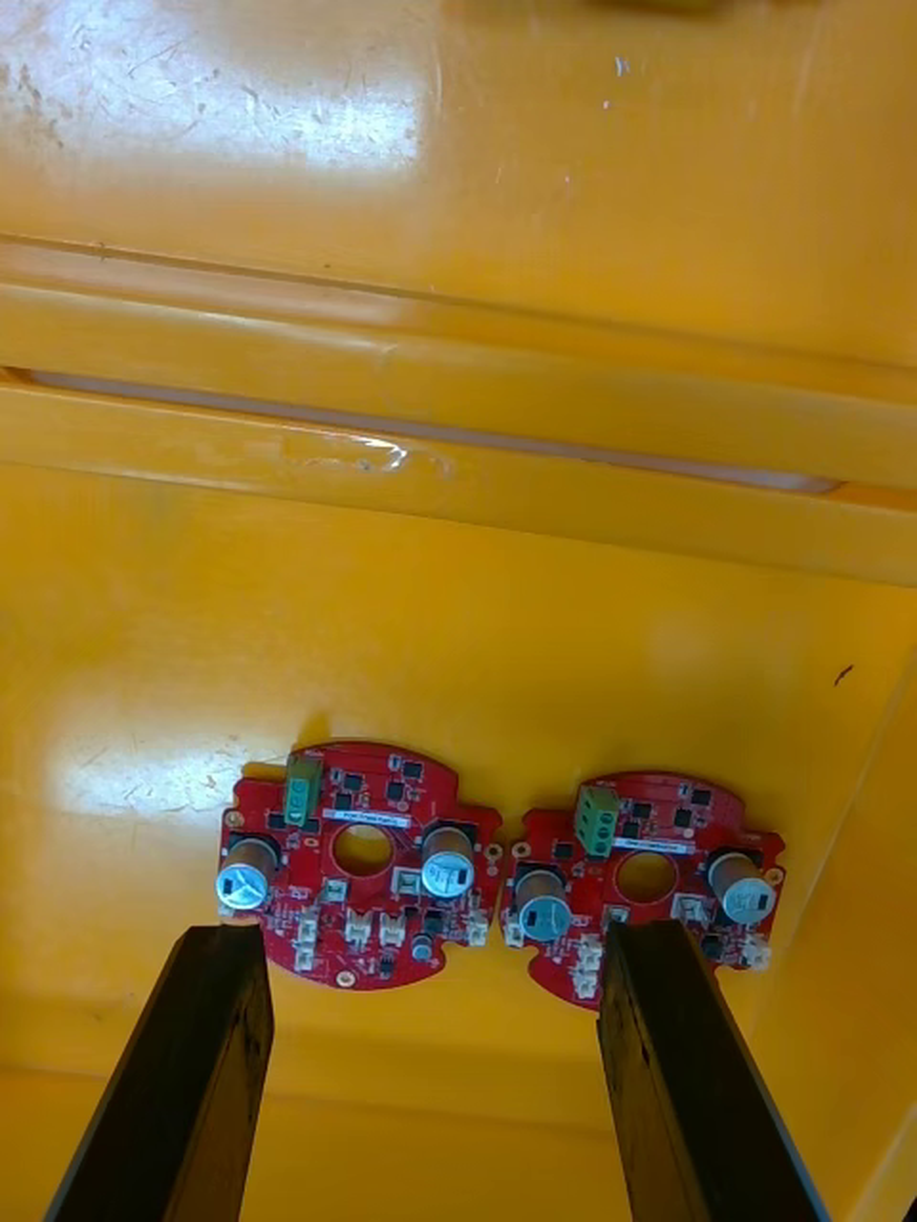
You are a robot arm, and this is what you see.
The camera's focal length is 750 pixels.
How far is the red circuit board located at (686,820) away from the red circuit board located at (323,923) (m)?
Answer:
Approximately 0.123 meters
